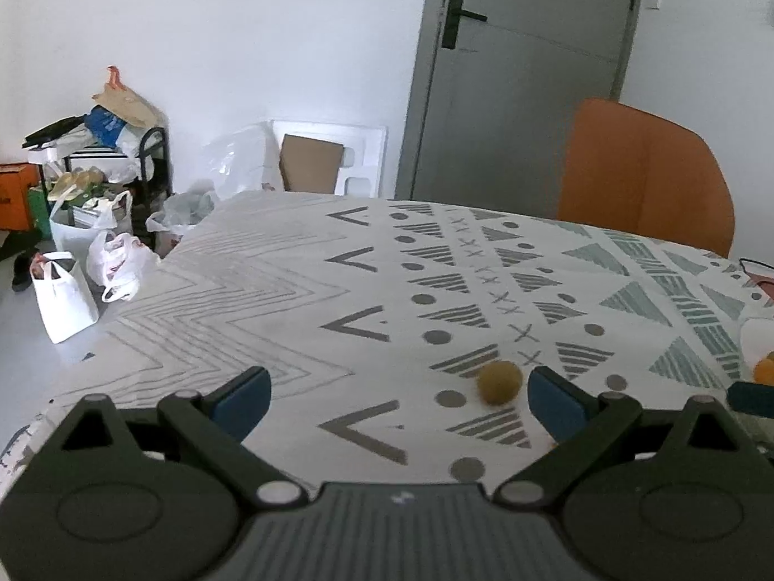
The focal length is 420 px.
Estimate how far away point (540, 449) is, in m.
0.207
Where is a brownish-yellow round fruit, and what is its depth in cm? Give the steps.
Location: (499, 383)
Edges: (499, 360), (499, 406)
Span in pixels = 406 - 360 = 46 px
Actual span: about 2.7 cm
Distance = focal length * actual span / span in pixels = 420 * 2.7 / 46 = 24.7 cm
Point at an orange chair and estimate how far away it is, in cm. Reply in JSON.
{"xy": [646, 173], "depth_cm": 72.7}
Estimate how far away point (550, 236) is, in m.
0.442
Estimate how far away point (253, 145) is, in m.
1.393
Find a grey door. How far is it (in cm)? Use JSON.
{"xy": [529, 50], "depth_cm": 140.7}
